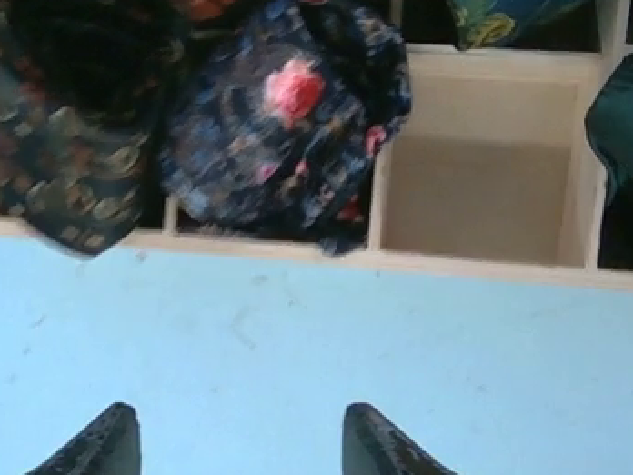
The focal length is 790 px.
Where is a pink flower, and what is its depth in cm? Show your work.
Location: (295, 86)
Opposite edges: (268, 111), (315, 73)
Size in the image = √((315 − 268)² + (111 − 73)²) = 60 px
Real size ≈ 1.8 cm
Distance from the camera = focal length × real size / size in the image = 790 × 1.8 / 60 = 23.7 cm
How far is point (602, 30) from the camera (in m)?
0.277
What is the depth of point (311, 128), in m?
0.259
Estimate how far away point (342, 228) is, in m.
0.293
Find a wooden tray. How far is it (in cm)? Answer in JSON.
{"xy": [488, 175], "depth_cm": 32.5}
